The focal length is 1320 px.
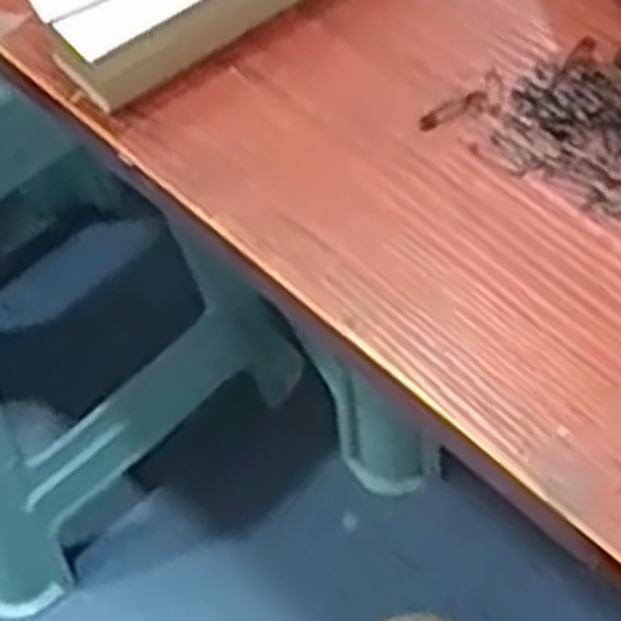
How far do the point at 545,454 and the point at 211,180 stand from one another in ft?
0.440

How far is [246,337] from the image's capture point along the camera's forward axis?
1.104 meters

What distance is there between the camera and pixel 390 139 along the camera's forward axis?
0.389 meters

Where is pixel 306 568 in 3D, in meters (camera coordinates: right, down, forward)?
(-0.003, 0.232, 1.216)

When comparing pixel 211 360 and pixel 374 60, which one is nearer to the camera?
pixel 374 60

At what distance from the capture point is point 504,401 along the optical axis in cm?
33.1

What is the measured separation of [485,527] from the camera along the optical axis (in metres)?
1.186

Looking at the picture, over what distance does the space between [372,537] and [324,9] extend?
0.837m

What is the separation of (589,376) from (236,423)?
0.841m

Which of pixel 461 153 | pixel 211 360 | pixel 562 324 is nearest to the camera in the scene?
pixel 562 324

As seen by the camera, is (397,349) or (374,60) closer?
(397,349)

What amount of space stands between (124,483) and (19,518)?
0.449ft

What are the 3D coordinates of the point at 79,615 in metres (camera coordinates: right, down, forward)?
(-0.202, 0.268, 1.206)

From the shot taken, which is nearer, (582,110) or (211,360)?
(582,110)

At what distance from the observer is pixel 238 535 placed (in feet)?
3.947

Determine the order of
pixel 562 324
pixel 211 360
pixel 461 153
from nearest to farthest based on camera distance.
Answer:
1. pixel 562 324
2. pixel 461 153
3. pixel 211 360

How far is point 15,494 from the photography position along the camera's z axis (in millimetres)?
1014

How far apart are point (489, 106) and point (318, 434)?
80.2 cm

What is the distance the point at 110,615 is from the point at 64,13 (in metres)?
0.896

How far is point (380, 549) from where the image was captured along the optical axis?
1.209 m

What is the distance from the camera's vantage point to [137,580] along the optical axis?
47.38 inches

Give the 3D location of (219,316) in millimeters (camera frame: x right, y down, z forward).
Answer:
(-72, 4, 1067)

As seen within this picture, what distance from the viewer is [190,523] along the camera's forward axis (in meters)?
1.194
